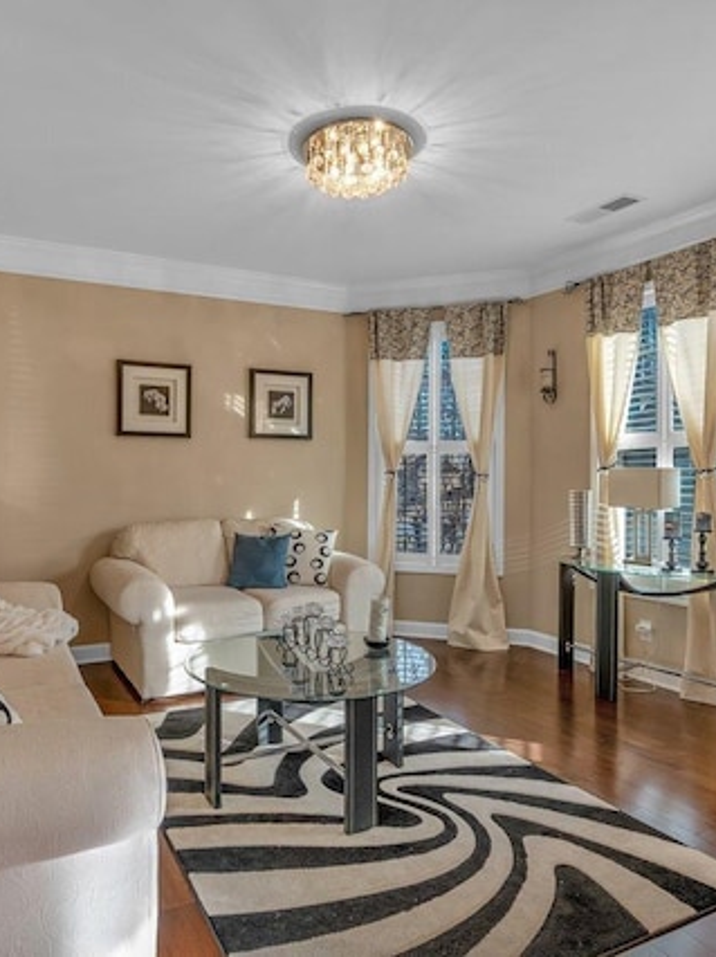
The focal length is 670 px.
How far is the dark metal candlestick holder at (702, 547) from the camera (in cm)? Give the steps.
Edges: (703, 511), (703, 573)
True size ≈ 32.6 cm
Apparent size = 573 - 511 = 62 px
Depth = focal length · true size / apparent size = 670 · 32.6 / 62 = 352.3 cm
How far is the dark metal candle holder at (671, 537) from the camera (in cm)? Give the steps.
Edges: (671, 510), (671, 570)
True size ≈ 32.7 cm
Apparent size = 570 - 510 = 60 px
Depth = focal length · true size / apparent size = 670 · 32.7 / 60 = 365.2 cm
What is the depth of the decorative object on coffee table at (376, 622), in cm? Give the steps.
Edges: (384, 595), (376, 648)
True size ≈ 22.9 cm
Apparent size = √((384 - 376)² + (648 - 595)²) = 54 px
Depth = focal length · true size / apparent size = 670 · 22.9 / 54 = 284.1 cm
